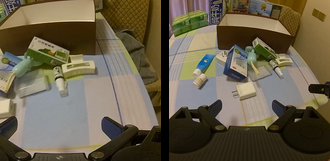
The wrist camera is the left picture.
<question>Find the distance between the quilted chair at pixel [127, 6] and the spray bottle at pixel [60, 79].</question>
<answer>72.9cm</answer>
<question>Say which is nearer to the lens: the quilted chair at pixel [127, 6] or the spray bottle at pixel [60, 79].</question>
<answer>the spray bottle</answer>
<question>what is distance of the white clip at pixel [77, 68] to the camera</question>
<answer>33.1cm</answer>
